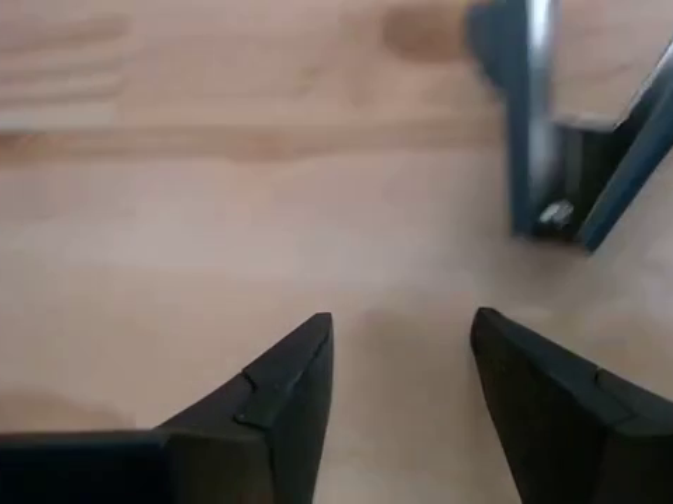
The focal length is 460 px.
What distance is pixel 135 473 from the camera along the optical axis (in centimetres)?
3.7

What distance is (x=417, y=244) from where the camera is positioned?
100 millimetres

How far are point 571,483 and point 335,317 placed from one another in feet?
0.189

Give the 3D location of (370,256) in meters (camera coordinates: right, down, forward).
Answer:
(0.008, 0.001, 0.104)

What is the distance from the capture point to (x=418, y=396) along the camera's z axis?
0.096 m

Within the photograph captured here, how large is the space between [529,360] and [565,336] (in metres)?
0.014

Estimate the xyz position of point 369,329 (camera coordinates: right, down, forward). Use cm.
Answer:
(0.8, 1.7, 10.2)

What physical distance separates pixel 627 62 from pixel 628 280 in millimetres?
42

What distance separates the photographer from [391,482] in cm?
9.7

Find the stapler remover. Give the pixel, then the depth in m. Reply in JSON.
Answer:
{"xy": [623, 123], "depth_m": 0.077}

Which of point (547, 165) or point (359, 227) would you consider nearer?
point (547, 165)

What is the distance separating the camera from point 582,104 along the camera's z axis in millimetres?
84

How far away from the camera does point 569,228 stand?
0.270 ft

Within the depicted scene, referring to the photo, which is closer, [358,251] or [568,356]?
[568,356]

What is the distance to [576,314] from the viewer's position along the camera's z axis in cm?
8.4

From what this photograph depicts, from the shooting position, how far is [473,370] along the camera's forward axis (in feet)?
0.306

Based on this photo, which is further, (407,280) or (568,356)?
(407,280)

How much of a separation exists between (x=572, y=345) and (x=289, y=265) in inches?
2.57
